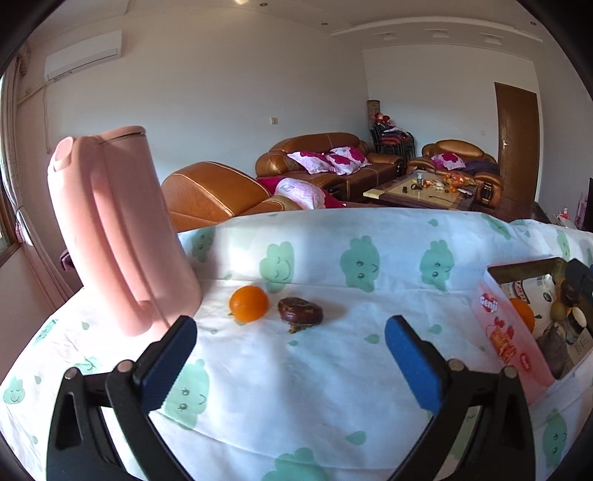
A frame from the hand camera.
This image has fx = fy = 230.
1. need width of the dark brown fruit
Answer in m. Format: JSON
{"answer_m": 0.036}
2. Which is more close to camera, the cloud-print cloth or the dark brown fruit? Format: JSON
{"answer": "cloud-print cloth"}
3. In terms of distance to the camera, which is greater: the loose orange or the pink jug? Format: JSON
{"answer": "loose orange"}
